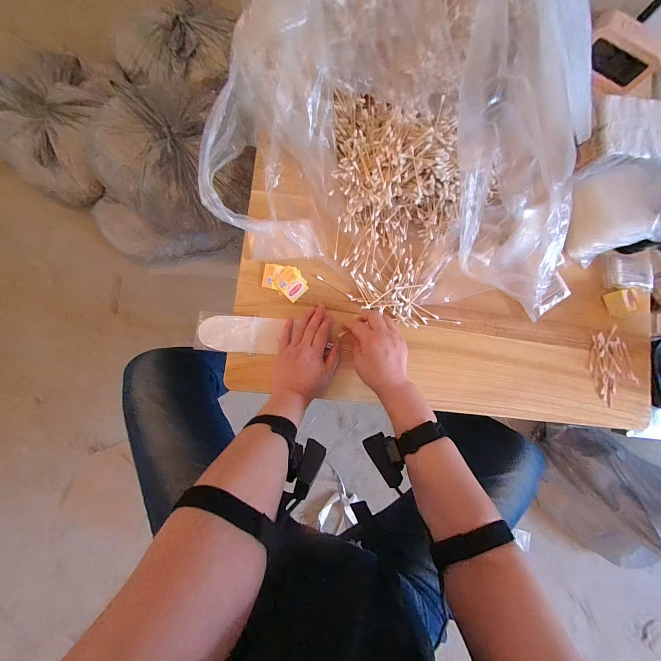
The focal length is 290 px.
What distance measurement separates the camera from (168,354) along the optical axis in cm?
49.6

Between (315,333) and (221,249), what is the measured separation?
64.9 cm

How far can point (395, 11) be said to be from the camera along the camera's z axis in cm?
42.2

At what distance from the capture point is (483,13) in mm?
395

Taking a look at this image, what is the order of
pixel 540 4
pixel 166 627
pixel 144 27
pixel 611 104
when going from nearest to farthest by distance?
1. pixel 166 627
2. pixel 540 4
3. pixel 611 104
4. pixel 144 27

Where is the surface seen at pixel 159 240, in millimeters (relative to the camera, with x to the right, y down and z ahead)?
(-530, -277, 897)

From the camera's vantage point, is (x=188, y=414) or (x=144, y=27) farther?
(x=144, y=27)

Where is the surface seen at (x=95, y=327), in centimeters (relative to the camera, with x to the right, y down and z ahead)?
(-72.0, -0.8, 88.9)

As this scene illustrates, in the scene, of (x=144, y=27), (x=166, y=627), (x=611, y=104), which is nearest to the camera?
(x=166, y=627)

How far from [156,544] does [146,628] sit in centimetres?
6.1

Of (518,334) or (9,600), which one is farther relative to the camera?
(9,600)

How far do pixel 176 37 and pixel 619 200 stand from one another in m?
1.169

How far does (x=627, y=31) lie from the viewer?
1.710 feet

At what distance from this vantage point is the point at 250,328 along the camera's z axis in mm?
480

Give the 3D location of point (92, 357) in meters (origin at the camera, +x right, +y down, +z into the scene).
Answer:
(-0.740, 0.083, 0.902)

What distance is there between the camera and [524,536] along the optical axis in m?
0.984

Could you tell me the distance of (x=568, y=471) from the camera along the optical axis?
931 mm

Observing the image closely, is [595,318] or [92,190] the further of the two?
[92,190]

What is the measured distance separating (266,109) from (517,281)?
0.454 meters

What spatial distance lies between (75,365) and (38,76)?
31.78 inches

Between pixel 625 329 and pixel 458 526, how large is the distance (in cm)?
49.3

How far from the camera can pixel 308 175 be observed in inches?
18.45

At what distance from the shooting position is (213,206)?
400mm
